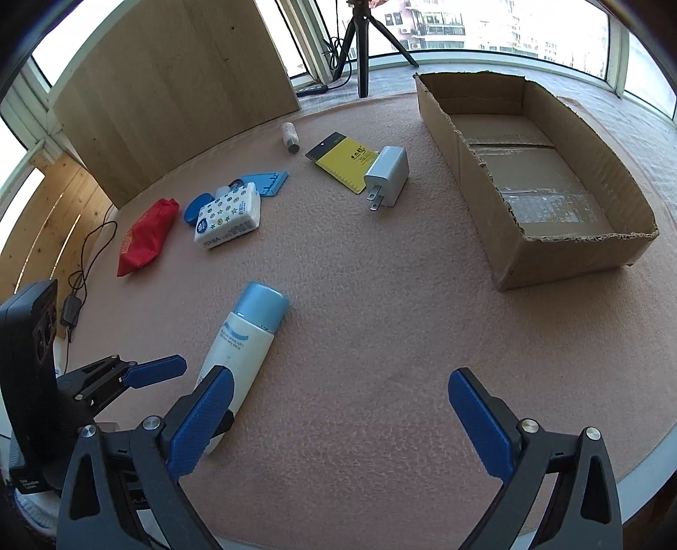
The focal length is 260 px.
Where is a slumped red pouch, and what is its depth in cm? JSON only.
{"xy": [142, 243], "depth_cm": 27.8}
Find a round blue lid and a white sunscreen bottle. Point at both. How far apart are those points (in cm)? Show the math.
Round blue lid: pixel (262, 306), depth ≈ 18.3 cm
White sunscreen bottle: pixel (240, 346), depth ≈ 17.3 cm
Offset in the image plane ≈ 3.2 cm
Depth offset = 18.3 - 17.3 = 1.0 cm
Straight-line distance = √(offset in the image plane² + depth offset²) = √(3.2² + 1.0²) = 3.4 cm
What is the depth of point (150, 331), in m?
0.249
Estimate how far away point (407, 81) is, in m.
0.344
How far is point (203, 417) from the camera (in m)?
0.077
